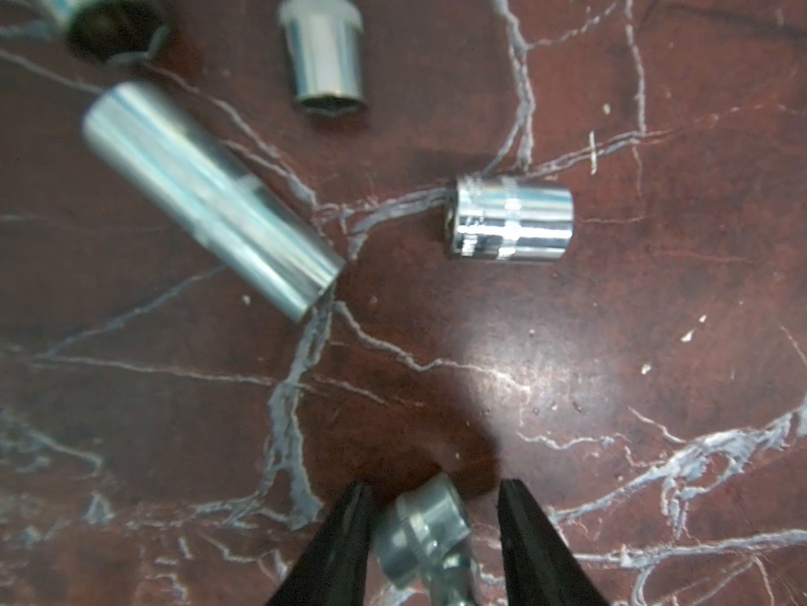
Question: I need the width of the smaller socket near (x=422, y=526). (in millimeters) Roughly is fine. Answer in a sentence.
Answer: To grasp the smaller socket near (x=422, y=526), the gripper must open about 25 mm.

